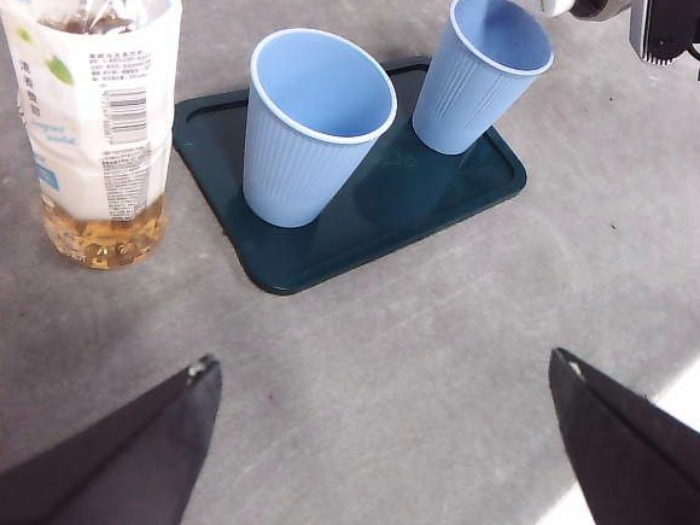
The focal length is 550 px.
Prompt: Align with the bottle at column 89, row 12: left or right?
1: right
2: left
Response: 2

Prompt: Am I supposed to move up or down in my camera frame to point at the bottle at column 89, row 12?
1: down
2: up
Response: 2

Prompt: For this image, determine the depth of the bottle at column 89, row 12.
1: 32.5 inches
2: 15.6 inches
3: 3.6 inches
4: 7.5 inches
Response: 4

